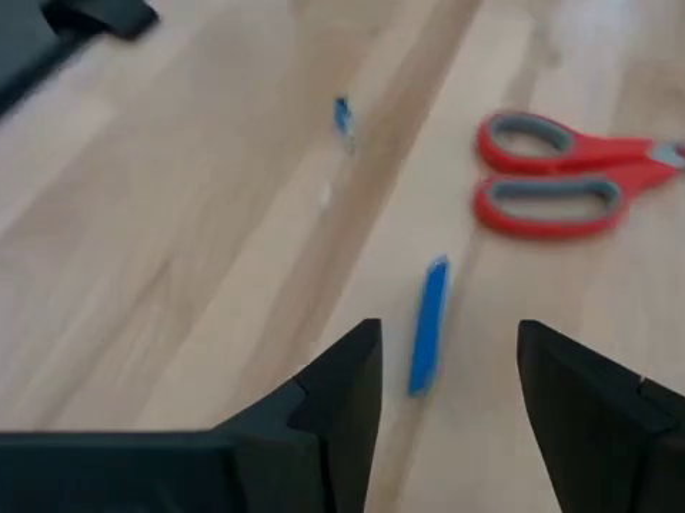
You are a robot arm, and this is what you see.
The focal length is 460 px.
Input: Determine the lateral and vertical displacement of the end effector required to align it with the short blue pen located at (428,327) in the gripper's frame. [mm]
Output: 1 mm left, 30 mm down
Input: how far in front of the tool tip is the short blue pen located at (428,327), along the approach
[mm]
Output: 58 mm
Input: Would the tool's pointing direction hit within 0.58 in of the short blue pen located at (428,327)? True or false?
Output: false
